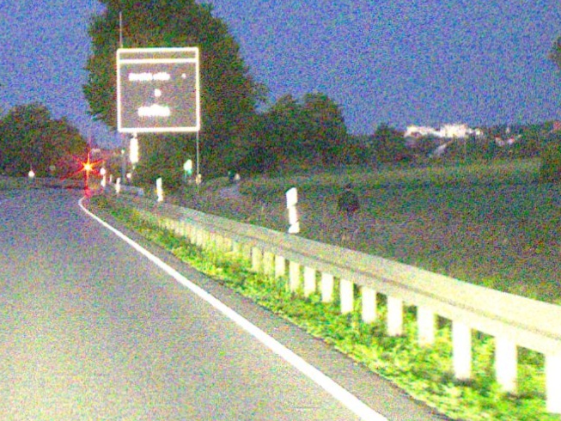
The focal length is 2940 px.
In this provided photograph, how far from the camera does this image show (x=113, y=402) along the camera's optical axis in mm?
19017

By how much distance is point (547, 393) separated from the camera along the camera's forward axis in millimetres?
20094

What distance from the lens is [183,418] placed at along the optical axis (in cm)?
1789

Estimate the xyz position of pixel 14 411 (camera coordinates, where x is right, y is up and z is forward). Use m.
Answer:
(-1.65, -1.24, 18.23)

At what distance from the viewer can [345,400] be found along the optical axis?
1943 cm

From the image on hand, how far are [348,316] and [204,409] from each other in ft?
35.8

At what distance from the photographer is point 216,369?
22.1m

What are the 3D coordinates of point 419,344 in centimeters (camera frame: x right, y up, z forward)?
(117, -113, 2506)

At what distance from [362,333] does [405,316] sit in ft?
3.41

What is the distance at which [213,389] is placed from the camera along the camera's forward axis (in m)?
20.2

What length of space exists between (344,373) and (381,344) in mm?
4030

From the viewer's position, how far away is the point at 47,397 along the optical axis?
19409mm

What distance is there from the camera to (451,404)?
63.6ft

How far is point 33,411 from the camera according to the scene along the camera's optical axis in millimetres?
18233

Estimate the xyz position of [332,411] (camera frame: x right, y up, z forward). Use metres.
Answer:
(0.33, -1.25, 18.43)
